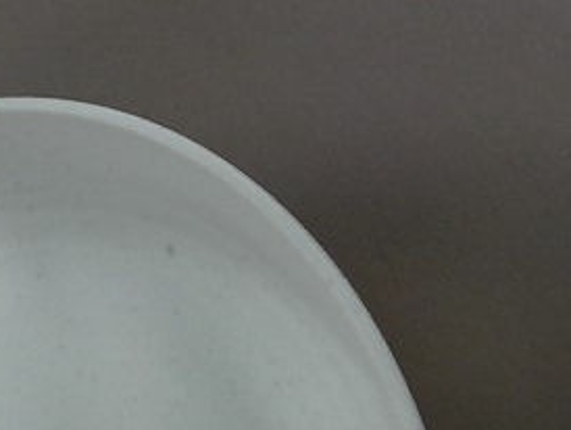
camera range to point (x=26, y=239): 22 cm
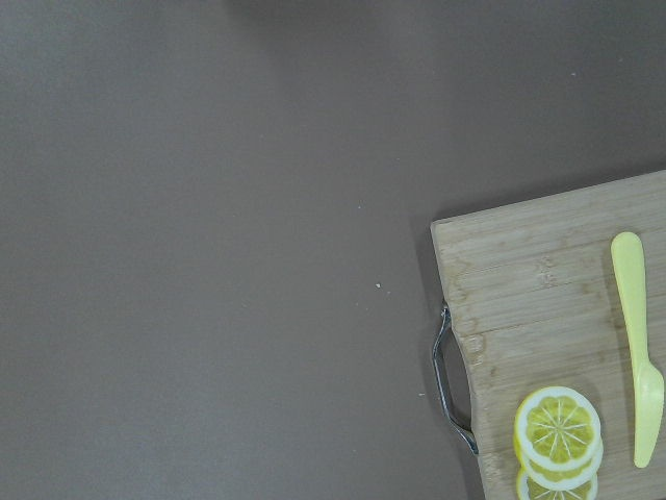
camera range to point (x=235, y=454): 37 cm
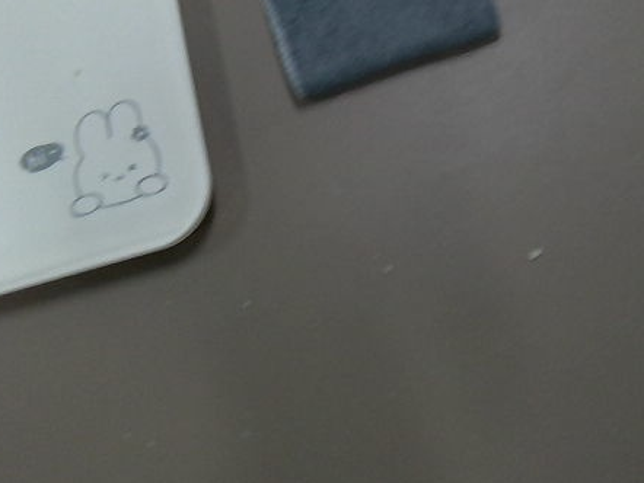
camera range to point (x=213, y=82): 40 cm
